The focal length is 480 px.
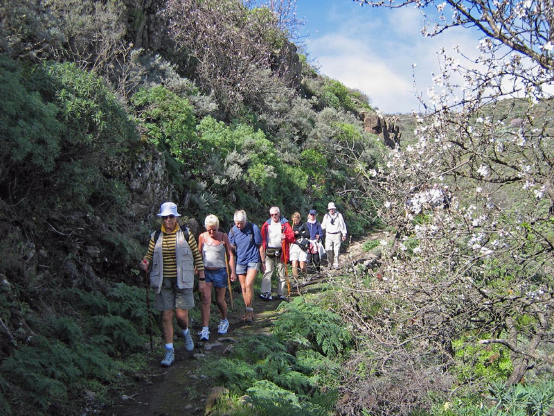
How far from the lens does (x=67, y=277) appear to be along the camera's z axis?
7.03 meters

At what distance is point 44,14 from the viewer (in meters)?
8.83

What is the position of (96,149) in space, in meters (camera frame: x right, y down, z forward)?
(-2.73, -0.89, 7.21)

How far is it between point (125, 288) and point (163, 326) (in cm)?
141

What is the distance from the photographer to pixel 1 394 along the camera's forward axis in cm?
405

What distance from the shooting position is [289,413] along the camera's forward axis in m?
4.16

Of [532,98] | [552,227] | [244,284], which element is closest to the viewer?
[532,98]

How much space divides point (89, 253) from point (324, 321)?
3.94m

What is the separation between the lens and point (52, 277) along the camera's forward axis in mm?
6766

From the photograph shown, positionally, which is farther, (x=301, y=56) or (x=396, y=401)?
(x=301, y=56)

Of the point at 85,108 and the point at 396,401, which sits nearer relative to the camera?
the point at 396,401

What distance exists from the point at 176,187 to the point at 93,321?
5.11 meters

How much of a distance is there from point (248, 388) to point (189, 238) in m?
2.23

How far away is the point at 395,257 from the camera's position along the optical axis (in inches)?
285

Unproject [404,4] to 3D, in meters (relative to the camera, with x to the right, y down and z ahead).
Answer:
(1.22, -1.94, 4.54)

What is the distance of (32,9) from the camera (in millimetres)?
8461

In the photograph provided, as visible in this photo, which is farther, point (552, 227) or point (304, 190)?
point (304, 190)

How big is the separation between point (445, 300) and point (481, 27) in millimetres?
2967

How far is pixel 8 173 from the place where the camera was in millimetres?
6332

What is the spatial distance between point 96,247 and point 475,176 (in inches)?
232

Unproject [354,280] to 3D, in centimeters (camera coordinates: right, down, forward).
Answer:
(130, 122, 796)

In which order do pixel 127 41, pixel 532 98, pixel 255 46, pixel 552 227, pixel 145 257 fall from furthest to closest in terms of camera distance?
1. pixel 255 46
2. pixel 127 41
3. pixel 145 257
4. pixel 552 227
5. pixel 532 98

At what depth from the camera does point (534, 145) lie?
15.5 feet
